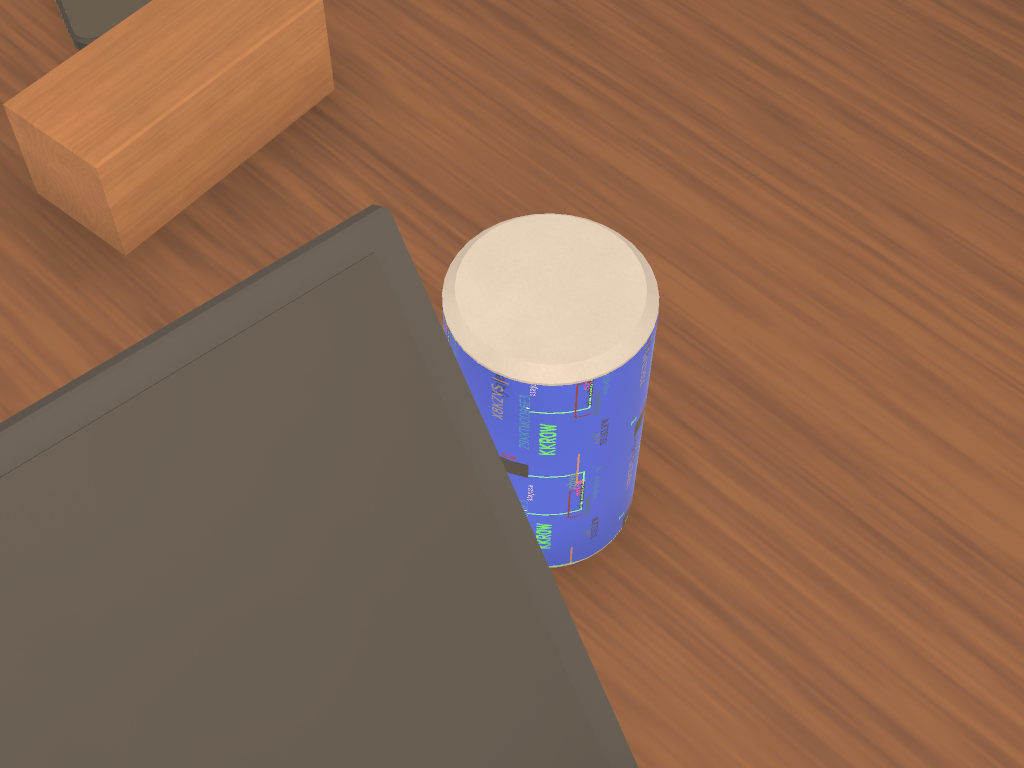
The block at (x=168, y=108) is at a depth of 22.6 inches.
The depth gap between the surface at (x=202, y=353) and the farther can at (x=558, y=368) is 2.5 inches.
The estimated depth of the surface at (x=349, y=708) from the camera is 15.7 inches.
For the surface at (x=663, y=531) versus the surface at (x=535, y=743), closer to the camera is the surface at (x=535, y=743).
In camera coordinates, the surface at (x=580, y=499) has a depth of 18.8 inches.
